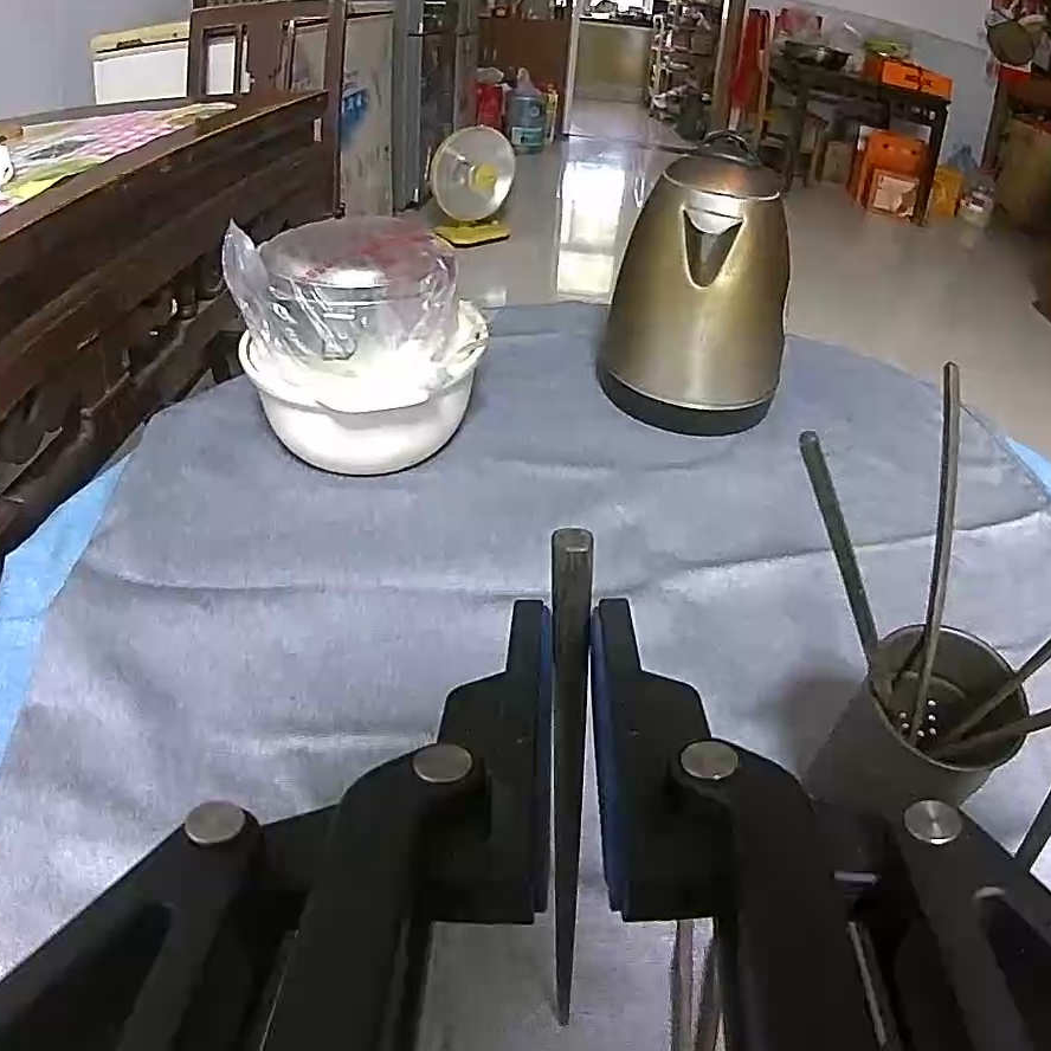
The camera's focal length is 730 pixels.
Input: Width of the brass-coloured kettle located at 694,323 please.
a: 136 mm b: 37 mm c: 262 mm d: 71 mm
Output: a
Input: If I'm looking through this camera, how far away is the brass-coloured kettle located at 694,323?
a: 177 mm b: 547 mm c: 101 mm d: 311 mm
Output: b
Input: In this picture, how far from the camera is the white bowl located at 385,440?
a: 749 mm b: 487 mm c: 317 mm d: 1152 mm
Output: b
